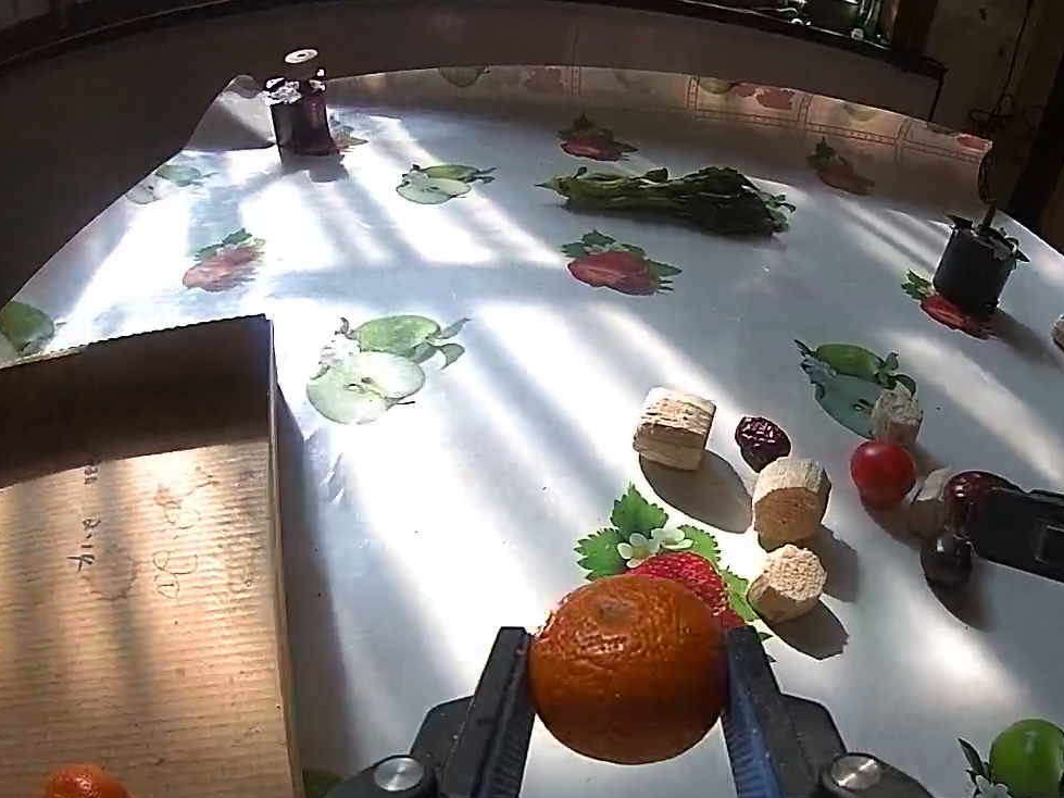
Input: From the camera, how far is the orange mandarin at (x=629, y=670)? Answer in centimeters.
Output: Maybe 10.4 cm.
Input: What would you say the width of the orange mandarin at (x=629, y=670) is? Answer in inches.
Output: About 1.3 in across.
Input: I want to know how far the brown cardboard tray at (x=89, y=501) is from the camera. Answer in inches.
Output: Close to 8.8 in.
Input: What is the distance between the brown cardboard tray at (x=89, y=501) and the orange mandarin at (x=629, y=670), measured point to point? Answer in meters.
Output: The distance is about 0.266 m.
